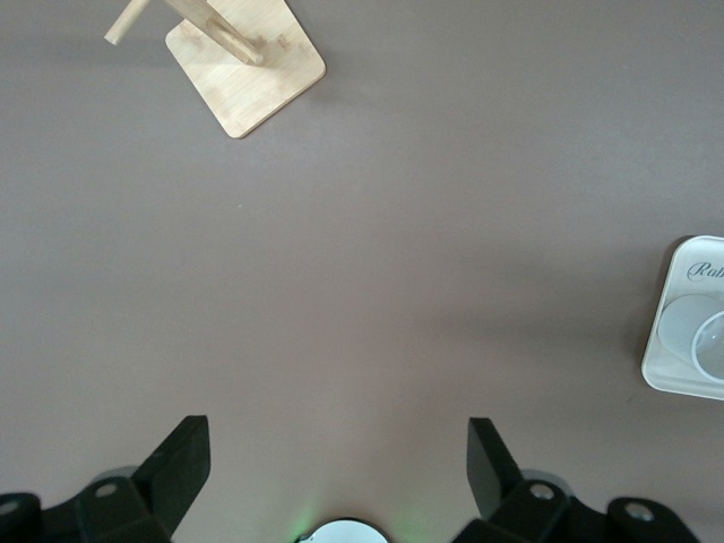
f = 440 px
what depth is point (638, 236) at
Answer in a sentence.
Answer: Point (638, 236) lies at roughly 587 mm from the camera.
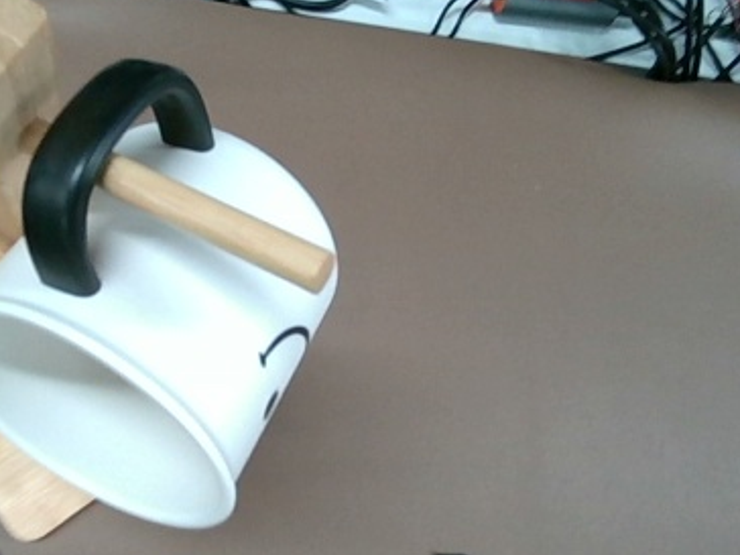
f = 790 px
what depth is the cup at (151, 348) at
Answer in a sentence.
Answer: The cup at (151, 348) lies at roughly 180 mm from the camera.
